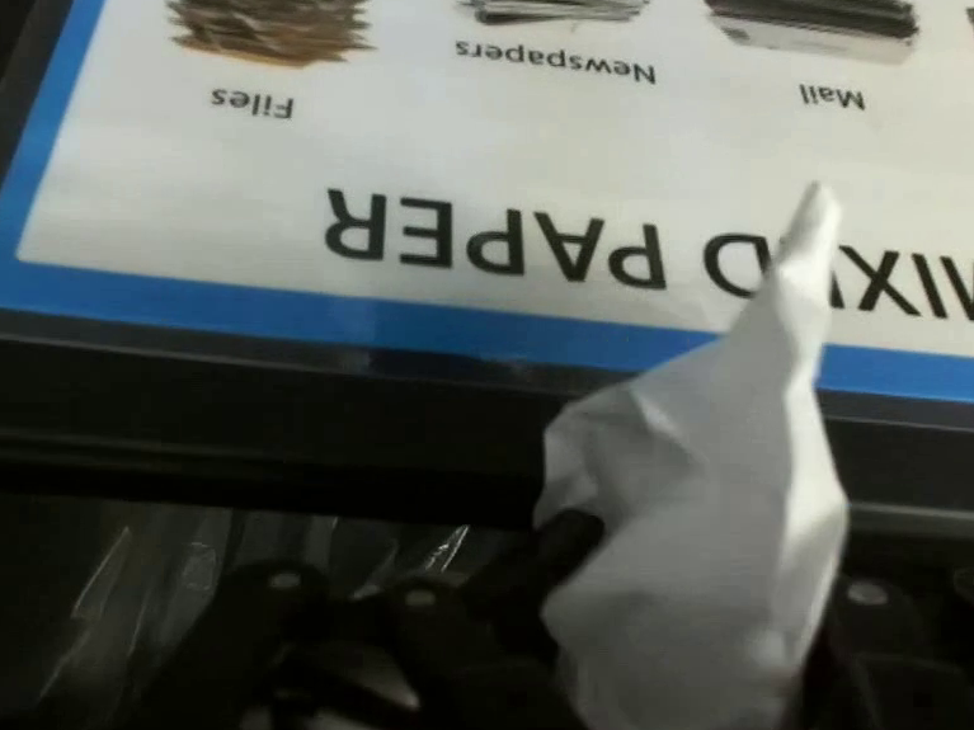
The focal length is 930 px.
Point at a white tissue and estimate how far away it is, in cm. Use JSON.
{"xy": [687, 452], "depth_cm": 13.1}
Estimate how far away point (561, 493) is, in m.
0.149
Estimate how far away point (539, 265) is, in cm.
17.9
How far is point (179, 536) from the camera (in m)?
0.479
